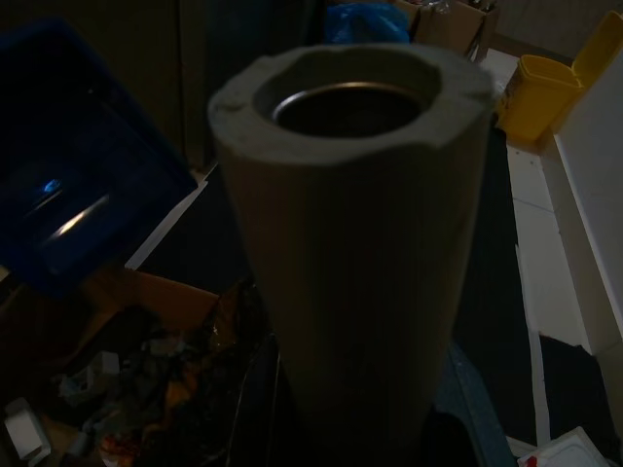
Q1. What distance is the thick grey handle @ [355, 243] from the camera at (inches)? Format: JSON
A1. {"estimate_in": 1.8}

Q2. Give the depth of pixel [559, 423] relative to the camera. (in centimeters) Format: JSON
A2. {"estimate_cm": 83.3}

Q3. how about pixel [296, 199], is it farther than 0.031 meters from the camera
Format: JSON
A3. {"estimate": true}

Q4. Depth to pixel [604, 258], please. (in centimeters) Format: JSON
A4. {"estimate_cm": 108.4}

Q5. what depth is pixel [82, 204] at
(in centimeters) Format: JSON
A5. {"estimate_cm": 57.2}

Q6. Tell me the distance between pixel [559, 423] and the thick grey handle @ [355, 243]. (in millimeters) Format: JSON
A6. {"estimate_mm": 1020}

